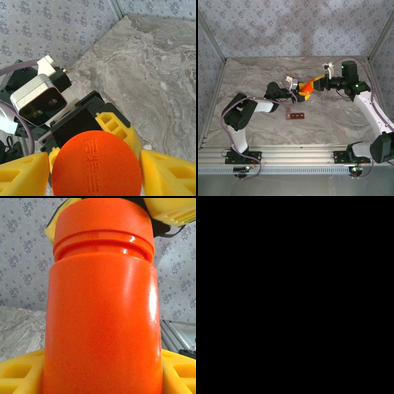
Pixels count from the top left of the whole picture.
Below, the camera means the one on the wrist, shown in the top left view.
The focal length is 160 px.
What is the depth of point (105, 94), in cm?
53.5
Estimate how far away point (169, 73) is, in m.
0.452
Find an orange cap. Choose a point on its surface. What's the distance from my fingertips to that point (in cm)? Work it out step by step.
Where the fingertips would meet: pixel (93, 158), depth ≈ 9.3 cm
Orange cap: pixel (97, 167), depth ≈ 8.3 cm
Forward = object depth − fingertip depth = 8.3 − 9.3 = -1.0 cm
Right of the fingertips ≈ 0.2 cm
Down from the fingertips ≈ 0.0 cm
Straight-line distance = √(forward² + right² + down²) = √((-1.0)² + 0.2² + 0.0²) = 1.0 cm
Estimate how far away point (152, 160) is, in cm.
7.6
